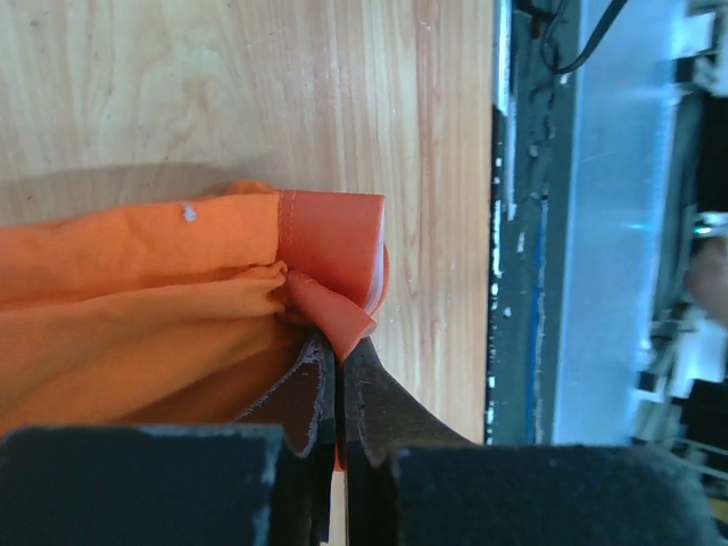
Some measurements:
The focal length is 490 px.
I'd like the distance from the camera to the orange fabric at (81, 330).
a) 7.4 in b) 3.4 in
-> b
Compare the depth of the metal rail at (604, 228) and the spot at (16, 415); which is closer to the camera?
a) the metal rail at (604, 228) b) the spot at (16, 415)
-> b
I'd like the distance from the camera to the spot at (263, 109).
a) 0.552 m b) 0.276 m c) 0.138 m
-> c
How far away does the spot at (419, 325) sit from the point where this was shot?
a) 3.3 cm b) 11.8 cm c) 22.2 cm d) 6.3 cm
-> c
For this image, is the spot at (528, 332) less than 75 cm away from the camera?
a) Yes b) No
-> a
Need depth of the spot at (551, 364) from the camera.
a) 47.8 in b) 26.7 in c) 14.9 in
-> c
